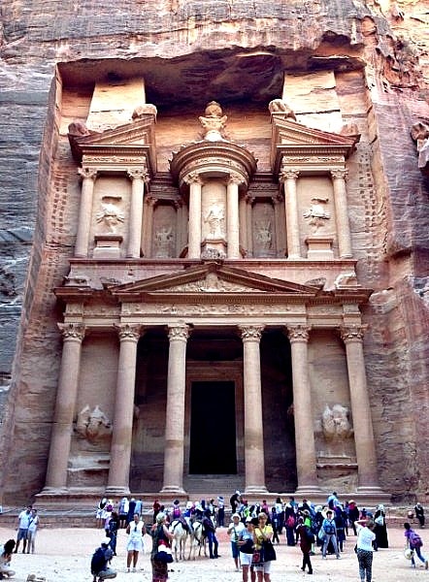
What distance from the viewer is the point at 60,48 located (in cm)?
2891

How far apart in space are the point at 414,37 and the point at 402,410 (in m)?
21.2

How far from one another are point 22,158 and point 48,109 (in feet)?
10.2

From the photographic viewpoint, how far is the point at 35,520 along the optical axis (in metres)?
13.8

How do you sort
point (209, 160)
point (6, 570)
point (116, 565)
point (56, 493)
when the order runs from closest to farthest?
point (6, 570), point (116, 565), point (56, 493), point (209, 160)

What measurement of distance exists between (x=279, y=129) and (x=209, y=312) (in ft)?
32.9

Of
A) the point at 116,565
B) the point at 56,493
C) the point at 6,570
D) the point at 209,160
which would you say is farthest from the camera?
the point at 209,160

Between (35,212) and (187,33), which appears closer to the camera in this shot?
(35,212)

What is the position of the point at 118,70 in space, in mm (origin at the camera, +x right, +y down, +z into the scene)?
(-4707, -10872, 29500)

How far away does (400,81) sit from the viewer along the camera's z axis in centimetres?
2888

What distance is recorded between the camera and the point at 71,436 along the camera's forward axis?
2123cm

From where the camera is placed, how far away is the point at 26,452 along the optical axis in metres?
21.6

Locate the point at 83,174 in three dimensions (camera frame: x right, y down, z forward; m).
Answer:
(-5.77, -5.17, 26.47)

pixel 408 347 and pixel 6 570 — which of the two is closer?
pixel 6 570

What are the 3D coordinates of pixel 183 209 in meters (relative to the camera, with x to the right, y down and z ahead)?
(-1.45, -3.88, 28.34)

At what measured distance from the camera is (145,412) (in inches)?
940

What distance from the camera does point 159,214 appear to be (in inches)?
1133

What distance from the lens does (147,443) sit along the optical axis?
2338 cm

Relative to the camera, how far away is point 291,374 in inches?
947

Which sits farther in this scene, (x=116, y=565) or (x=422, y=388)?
(x=422, y=388)

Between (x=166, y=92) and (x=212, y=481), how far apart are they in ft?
63.6

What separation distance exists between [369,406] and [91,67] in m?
20.4

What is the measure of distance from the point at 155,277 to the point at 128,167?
6.72 m
